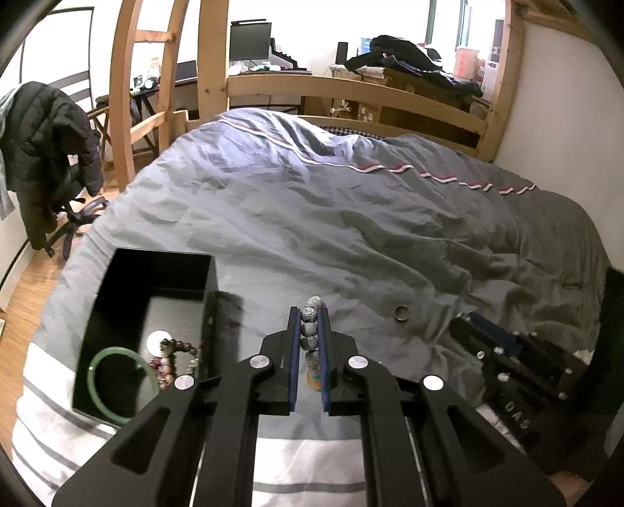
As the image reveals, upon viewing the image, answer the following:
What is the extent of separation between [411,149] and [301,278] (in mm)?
481

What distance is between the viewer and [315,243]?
0.31m

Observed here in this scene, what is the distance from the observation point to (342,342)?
0.300 feet

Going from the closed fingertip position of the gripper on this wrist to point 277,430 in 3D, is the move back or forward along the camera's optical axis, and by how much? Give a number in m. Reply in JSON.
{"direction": "forward", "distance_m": 0.039}

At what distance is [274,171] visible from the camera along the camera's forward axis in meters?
0.42

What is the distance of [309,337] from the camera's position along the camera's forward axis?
110 millimetres

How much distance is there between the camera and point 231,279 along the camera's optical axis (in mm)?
272

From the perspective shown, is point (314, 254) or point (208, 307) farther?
point (314, 254)

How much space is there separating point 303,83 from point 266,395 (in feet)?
2.59

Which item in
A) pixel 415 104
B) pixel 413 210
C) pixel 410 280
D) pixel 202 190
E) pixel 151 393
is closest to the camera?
pixel 151 393

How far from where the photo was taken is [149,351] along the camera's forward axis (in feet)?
0.64

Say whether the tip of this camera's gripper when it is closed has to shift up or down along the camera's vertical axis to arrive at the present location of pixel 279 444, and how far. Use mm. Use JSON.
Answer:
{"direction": "down", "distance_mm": 122}

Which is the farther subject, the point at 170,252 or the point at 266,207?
the point at 266,207

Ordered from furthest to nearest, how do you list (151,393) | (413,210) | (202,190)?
(413,210)
(202,190)
(151,393)

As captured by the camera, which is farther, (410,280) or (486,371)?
(410,280)

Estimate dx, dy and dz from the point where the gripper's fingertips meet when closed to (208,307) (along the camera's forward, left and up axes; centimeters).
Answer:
(6.6, 8.9, -0.7)

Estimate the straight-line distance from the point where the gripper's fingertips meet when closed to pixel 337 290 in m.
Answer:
0.15

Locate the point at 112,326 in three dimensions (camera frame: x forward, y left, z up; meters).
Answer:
(0.176, 0.200, -0.067)

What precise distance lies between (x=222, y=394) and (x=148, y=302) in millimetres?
234

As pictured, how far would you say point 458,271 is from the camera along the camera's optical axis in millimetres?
302

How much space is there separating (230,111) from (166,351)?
0.51 meters

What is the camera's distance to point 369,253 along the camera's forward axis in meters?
0.30

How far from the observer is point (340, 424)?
177mm

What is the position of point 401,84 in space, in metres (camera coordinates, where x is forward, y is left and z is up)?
(0.657, -0.331, 0.639)

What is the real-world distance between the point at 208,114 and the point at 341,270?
68.4 centimetres

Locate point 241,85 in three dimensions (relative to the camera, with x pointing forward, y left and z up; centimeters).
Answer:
(58.2, 21.2, 53.9)

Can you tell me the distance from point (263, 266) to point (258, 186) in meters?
0.16
